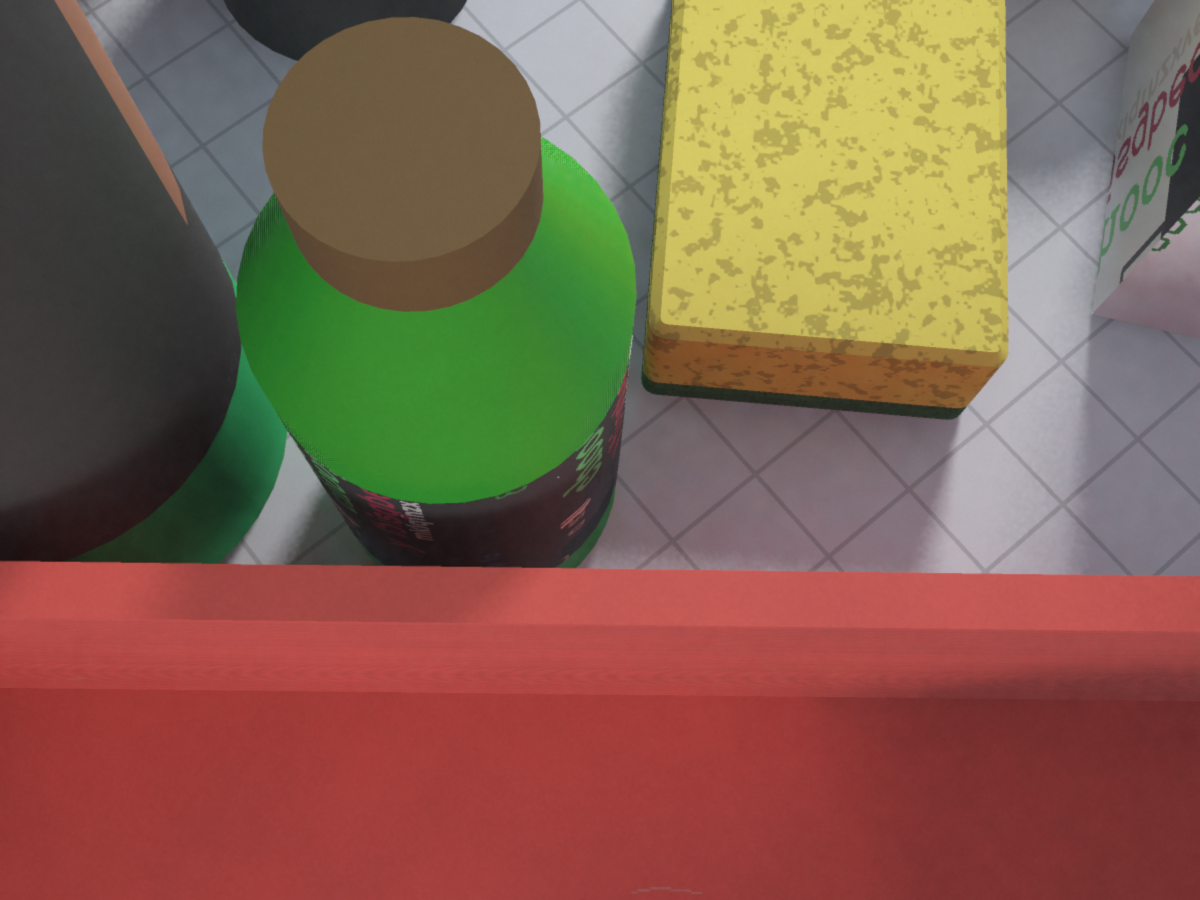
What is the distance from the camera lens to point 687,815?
0.242 metres

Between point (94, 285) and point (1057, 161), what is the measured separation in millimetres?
207

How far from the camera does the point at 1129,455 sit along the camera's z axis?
268 mm

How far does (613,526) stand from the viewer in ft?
0.859

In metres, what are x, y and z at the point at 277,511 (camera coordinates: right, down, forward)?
(-0.063, 0.012, 0.261)

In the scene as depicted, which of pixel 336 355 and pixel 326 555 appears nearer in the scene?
pixel 336 355

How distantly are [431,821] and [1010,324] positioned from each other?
15.3cm

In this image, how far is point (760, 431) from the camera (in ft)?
0.881

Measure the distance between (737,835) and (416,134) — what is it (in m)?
0.149

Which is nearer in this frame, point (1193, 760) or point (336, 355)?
point (336, 355)

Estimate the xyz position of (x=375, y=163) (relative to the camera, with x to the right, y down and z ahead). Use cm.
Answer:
(-2.4, -3.1, 14.3)

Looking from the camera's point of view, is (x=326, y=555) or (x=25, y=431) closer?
(x=25, y=431)

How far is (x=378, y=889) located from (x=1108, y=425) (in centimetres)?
16.8

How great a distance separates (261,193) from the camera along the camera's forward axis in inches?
11.12

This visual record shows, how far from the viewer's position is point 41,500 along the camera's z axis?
0.192 metres

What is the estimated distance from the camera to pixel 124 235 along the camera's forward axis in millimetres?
171

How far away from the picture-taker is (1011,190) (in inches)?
11.27
